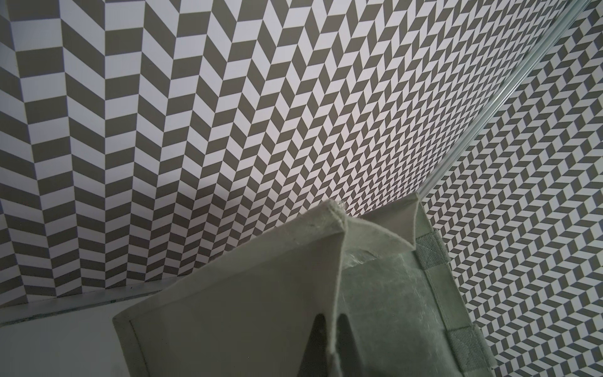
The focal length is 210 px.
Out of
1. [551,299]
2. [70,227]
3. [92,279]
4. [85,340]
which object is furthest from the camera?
[551,299]

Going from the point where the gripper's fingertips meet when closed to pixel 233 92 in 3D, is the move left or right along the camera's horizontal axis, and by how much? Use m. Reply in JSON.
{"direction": "left", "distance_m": 0.105}

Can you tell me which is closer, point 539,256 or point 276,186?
point 276,186

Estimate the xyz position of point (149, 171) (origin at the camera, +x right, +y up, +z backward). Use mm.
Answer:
(-217, 35, -273)

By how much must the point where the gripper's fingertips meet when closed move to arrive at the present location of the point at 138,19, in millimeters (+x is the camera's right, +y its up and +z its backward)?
(-160, 203, -95)

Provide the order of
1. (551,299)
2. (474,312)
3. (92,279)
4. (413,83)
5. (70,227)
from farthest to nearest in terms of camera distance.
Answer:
(474,312)
(551,299)
(413,83)
(92,279)
(70,227)

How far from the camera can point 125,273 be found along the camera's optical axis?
13.76 inches

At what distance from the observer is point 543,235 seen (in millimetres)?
586

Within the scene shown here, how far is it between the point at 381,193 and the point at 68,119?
644mm

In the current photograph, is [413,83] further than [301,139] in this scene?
Yes

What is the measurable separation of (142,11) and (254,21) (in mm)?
102

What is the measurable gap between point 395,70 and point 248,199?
1.147 feet

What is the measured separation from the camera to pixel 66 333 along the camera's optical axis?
0.951 feet

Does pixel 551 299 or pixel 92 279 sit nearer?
pixel 92 279

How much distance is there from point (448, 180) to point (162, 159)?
0.82 meters

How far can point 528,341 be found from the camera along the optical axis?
606mm

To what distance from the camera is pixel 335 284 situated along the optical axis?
8.4 centimetres

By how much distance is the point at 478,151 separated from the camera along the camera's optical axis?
2.253 feet

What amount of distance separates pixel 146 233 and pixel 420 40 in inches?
21.41

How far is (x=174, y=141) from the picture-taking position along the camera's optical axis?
0.27 m

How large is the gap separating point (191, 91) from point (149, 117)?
53 millimetres

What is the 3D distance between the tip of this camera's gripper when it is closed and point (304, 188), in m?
0.37

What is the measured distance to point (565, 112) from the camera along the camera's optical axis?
0.56m

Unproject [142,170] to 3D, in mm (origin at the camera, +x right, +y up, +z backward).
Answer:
(-222, 35, -268)

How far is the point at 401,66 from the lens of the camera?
385 millimetres

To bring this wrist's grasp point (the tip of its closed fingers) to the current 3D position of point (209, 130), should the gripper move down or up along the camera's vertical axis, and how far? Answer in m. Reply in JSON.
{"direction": "up", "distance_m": 0.137}

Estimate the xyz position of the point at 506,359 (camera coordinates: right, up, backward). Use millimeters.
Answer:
(578, -457, -640)
